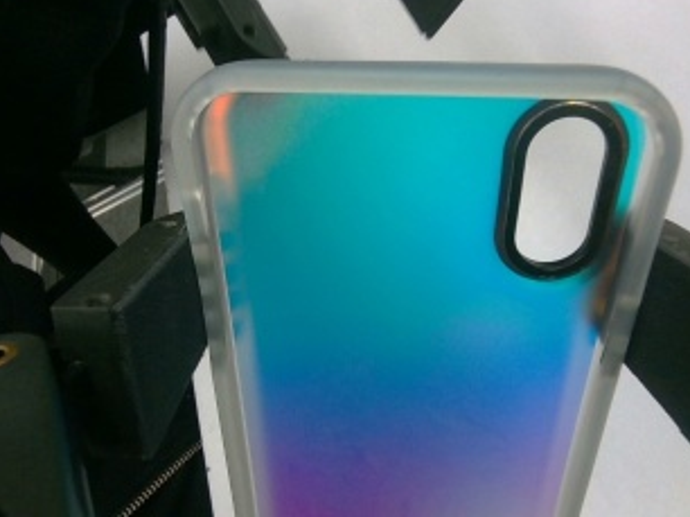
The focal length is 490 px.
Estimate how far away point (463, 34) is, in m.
0.33
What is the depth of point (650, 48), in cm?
28.3
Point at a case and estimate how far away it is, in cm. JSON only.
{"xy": [397, 314], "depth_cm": 8.1}
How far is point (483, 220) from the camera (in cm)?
7.3
